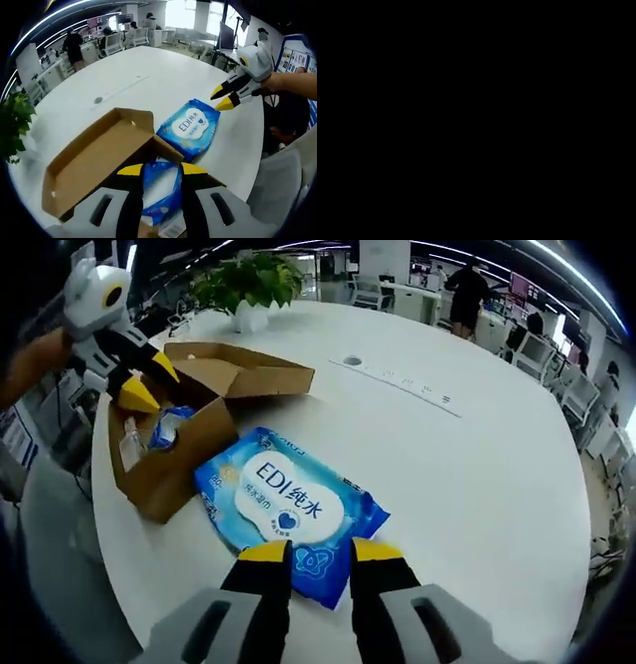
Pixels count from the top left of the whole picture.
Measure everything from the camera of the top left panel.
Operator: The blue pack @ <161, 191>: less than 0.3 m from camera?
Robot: yes
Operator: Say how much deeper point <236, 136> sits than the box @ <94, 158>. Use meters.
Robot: Around 0.094 m deeper.
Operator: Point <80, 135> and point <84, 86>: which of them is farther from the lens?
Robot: Point <84, 86>, by depth.
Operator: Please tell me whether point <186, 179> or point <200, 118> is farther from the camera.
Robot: Point <200, 118>, it's more distant.
